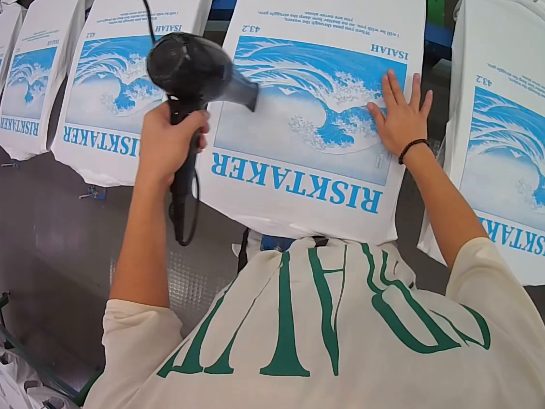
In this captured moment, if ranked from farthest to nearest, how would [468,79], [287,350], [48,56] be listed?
1. [48,56]
2. [468,79]
3. [287,350]

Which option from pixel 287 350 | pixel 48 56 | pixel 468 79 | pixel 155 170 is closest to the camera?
pixel 287 350

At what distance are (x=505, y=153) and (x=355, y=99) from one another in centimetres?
35.0

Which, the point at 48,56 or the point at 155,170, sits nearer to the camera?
the point at 155,170

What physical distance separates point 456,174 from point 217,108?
0.51 metres

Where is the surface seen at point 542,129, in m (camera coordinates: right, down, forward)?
(0.610, -0.165, 0.442)

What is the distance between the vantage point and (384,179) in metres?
0.54

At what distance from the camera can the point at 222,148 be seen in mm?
599

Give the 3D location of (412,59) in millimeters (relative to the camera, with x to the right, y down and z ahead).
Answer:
(281, -289, 497)

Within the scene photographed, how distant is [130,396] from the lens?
0.18 m

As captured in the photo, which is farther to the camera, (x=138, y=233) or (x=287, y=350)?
(x=138, y=233)

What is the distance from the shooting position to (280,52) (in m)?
0.55

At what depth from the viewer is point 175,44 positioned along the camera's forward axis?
0.29 meters

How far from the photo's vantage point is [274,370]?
0.19 m

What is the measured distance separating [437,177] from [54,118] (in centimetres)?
103.7

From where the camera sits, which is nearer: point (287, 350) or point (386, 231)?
point (287, 350)

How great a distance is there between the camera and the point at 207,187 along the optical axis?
618mm

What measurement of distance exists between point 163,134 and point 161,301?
0.21m

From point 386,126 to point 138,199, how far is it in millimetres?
419

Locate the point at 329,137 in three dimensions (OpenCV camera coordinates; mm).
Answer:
(110, -128, 551)

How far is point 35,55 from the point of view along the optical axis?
70.0cm

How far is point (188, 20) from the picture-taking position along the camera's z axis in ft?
1.91

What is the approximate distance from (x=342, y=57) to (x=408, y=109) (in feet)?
0.56
